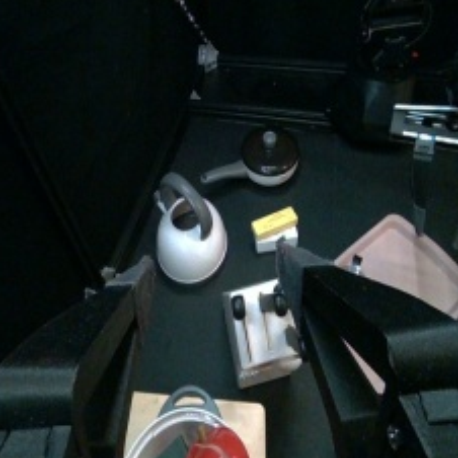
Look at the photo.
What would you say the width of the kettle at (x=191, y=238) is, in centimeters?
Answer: 10.6
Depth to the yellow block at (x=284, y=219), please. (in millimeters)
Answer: 526
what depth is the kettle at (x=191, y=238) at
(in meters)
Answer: 0.493
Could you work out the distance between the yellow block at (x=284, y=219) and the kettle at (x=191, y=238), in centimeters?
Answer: 15.9
